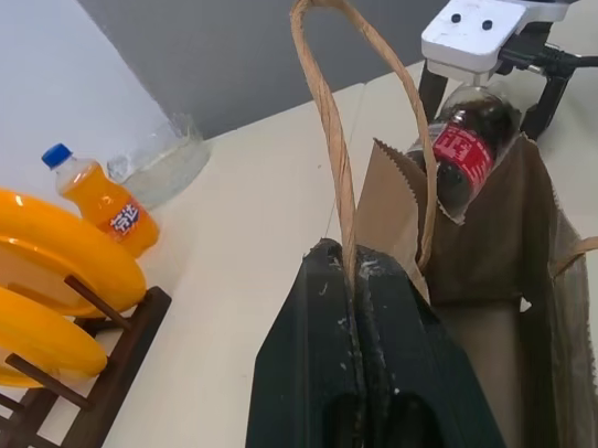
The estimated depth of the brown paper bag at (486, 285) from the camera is 23.6 centimeters.
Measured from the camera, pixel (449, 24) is 24.6 centimeters away.
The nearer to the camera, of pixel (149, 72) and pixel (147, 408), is pixel (147, 408).
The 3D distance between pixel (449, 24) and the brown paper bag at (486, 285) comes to 14.9 centimeters.
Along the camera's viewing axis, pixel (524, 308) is 23.5 centimeters out.
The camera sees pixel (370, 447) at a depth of 6.3 centimeters.
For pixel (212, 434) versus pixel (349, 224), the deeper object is pixel (212, 434).
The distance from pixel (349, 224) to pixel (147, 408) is 31.8 centimeters.
